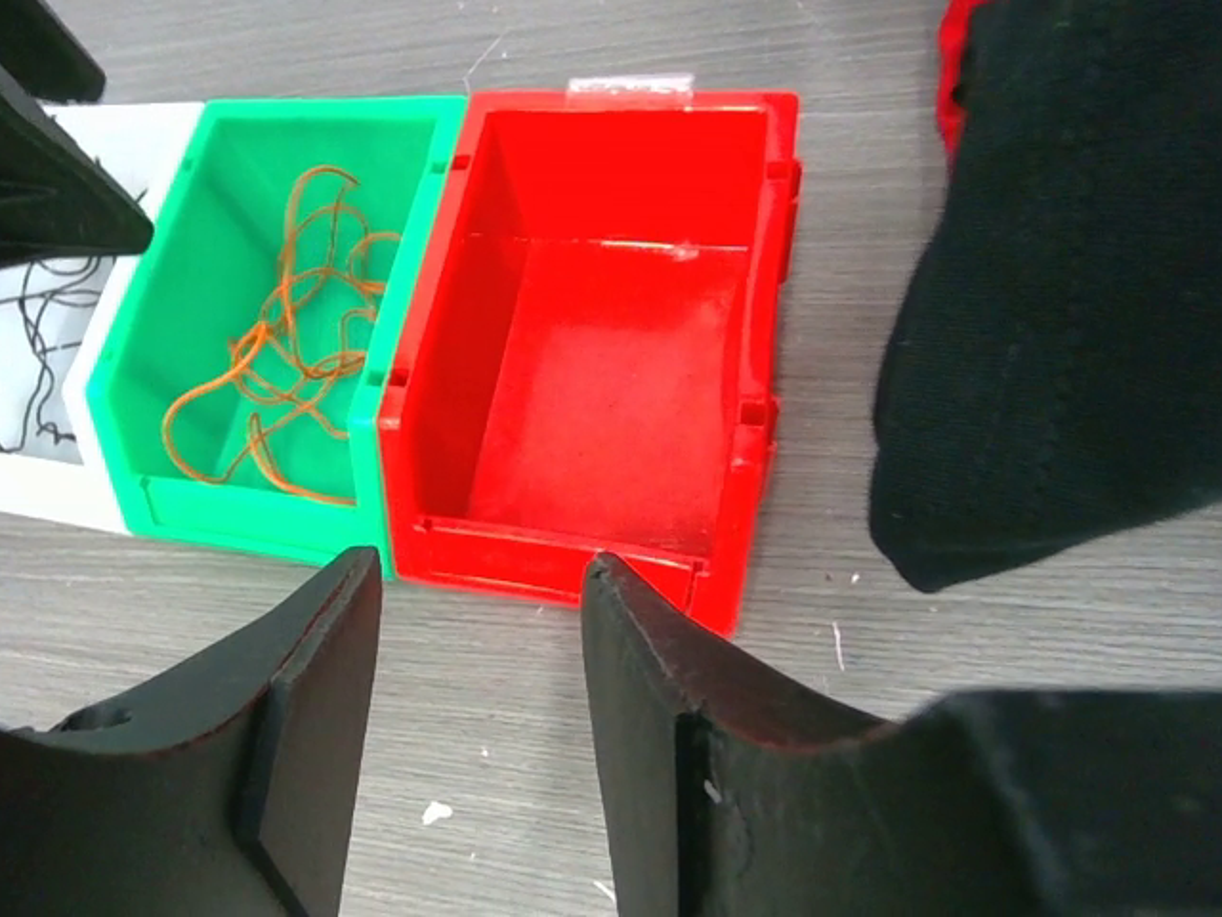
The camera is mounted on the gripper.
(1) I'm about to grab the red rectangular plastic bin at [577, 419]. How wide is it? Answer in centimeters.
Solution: 12.0
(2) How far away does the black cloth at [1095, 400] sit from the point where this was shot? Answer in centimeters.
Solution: 9.0
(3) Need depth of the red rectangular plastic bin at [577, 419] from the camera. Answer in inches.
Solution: 13.3
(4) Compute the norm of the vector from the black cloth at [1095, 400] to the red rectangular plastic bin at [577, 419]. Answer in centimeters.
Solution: 25.1
